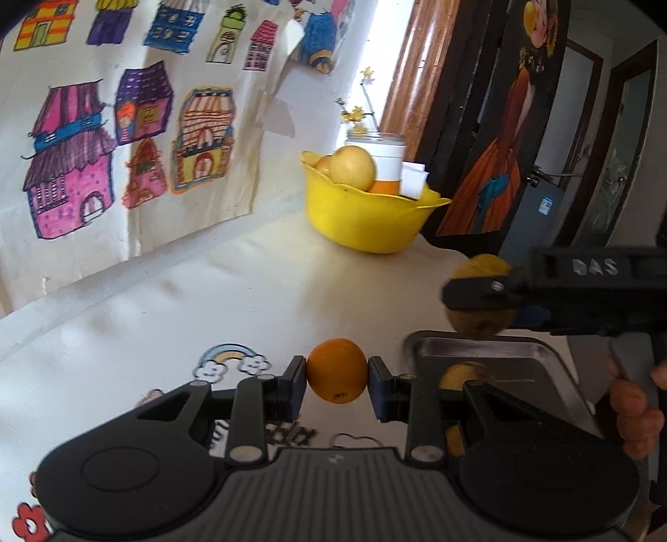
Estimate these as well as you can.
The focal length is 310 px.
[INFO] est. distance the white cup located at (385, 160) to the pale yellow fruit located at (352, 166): 2.5 in
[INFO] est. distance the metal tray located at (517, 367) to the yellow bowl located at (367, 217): 9.5 in
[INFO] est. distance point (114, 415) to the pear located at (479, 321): 9.3 in
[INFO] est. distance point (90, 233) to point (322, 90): 14.4 in
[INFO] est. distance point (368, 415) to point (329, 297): 5.6 in
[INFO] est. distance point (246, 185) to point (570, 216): 90.5 in
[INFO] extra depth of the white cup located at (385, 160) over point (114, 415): 8.3 in
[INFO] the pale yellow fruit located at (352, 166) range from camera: 12.7 in
